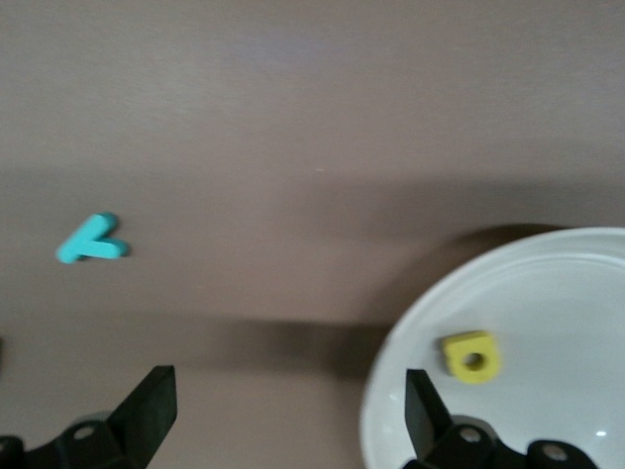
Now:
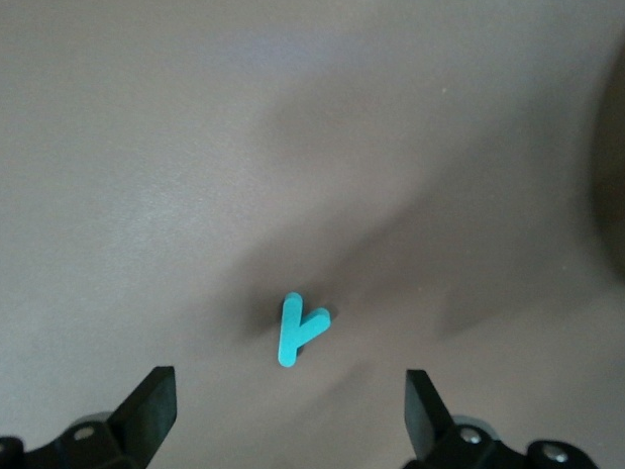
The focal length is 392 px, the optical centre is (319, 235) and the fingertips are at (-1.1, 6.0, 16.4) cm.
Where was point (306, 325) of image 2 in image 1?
[97, 244]
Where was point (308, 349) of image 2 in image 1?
[92, 262]
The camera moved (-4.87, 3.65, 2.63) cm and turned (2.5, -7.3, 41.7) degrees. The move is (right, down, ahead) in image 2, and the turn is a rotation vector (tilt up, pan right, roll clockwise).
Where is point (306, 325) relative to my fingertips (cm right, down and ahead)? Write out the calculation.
Match in image 1: (97, 244)
Lens distortion: small
Without the rotation = (97, 244) rotated by (-2.5, 7.3, -41.7) degrees = (217, 381)
Parallax in x = 217 - 306 = -89 px
Pixels from centre = 217 - 319 = -102 px
Depth = (focal length * move right - pixels from centre * move ahead) / parallax = (392 * (-4.87) - (-102) * 2.63) / (-89) = (-1909.04 - (-268.26)) / (-89) = -1640.78 / (-89) = 18.4 cm
Right of the camera = (x - centre x) * depth / focal length = (306 - 319) * 18.4 / 392 = -0.6 cm
Down from the camera = (y - centre y) * depth / focal length = (325 - 235) * 18.4 / 392 = 4.2 cm
From the fingertips = (right, down, depth) - fingertips = (-0.6, 4.2, 18.4) - (-1.1, 6.0, 16.4) = (0.5, -1.8, 2.0) cm
Would the fingertips close on that exact spot? no
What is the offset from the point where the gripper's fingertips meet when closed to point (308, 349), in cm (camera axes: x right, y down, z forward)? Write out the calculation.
Match in image 1: (92, 262)
Lens distortion: small
Without the rotation = (92, 262) rotated by (-2.5, 7.3, -41.7) degrees = (225, 397)
Parallax in x = 225 - 308 = -83 px
Pixels from centre = 225 - 319 = -94 px
Depth = (focal length * move right - pixels from centre * move ahead) / parallax = (392 * (-4.87) - (-94) * 2.63) / (-83) = (-1909.04 - (-247.22)) / (-83) = -1661.82 / (-83) = 20.0 cm
Right of the camera = (x - centre x) * depth / focal length = (308 - 319) * 20.0 / 392 = -0.6 cm
Down from the camera = (y - centre y) * depth / focal length = (349 - 235) * 20.0 / 392 = 5.8 cm
From the fingertips = (right, down, depth) - fingertips = (-0.6, 5.8, 20.0) - (-1.1, 6.0, 16.4) = (0.5, -0.2, 3.6) cm
Would the fingertips close on that exact spot? no
